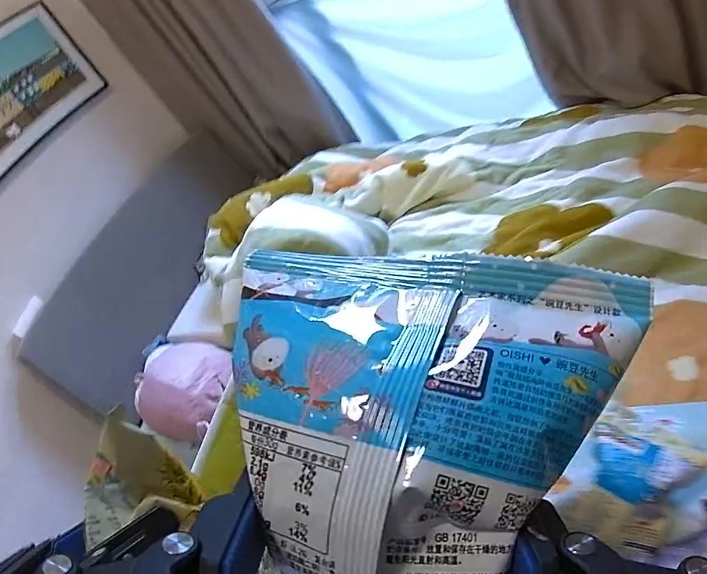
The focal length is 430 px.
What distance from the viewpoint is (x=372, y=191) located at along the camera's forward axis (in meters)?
0.99

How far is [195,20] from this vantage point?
1165 mm

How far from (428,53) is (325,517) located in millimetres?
1421

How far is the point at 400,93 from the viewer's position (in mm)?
1370

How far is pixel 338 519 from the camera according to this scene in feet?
0.26

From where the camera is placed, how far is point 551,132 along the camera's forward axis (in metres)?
0.87

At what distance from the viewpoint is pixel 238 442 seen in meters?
0.41

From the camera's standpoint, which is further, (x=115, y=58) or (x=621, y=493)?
(x=115, y=58)

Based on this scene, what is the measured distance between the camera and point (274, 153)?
57.69 inches

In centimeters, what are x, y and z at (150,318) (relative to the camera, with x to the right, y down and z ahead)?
(-59.4, 7.6, 116.0)

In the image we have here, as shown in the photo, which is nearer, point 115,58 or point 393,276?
point 393,276

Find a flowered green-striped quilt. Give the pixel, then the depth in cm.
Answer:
(689, 210), 54.6 cm

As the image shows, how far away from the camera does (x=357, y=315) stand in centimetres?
9.3

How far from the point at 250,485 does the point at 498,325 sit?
65 mm

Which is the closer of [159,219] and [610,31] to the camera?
[610,31]

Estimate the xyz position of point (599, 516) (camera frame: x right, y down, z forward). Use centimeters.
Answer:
(15.4, 13.8, 20.7)

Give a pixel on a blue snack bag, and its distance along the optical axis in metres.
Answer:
(431,406), 0.078 metres

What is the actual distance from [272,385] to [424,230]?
837 mm

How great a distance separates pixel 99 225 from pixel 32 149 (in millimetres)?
355
